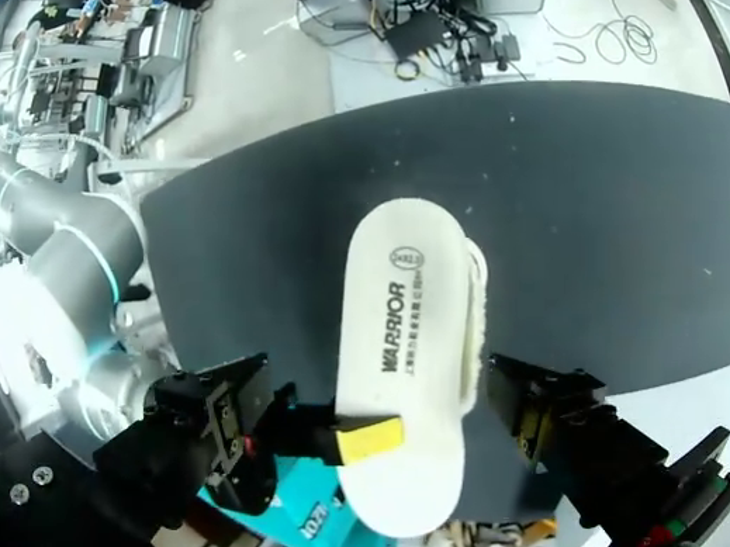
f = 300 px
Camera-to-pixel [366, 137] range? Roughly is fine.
approx. 29 cm
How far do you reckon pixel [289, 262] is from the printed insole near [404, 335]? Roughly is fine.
approx. 24 cm
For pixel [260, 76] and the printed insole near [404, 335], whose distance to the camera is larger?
pixel [260, 76]
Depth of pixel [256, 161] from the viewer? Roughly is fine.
approx. 35 cm
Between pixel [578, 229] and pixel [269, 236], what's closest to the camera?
pixel [578, 229]
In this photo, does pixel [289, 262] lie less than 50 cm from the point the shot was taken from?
yes
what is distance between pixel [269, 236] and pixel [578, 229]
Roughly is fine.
approx. 35 cm
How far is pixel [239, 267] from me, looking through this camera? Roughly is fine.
approx. 40 cm
